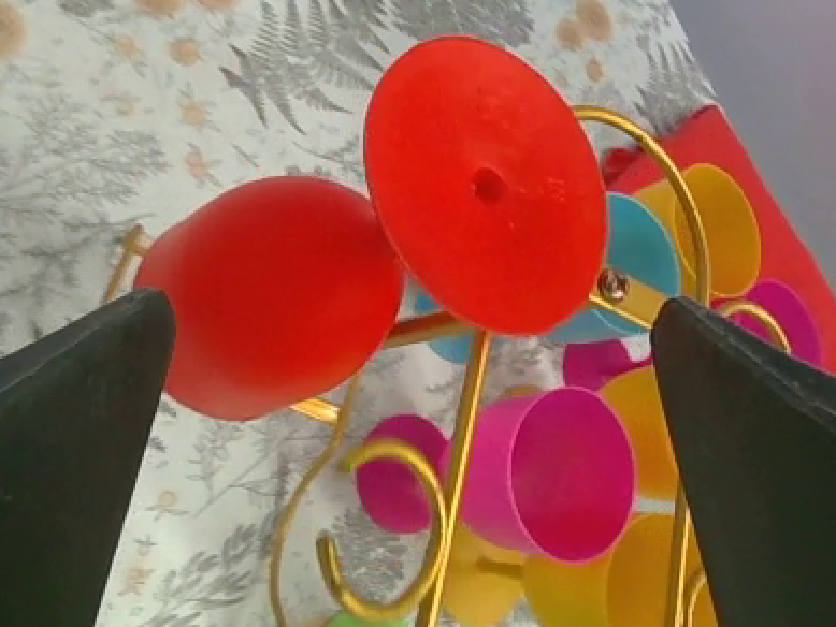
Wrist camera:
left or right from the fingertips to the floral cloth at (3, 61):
left
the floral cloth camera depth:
48.2 cm
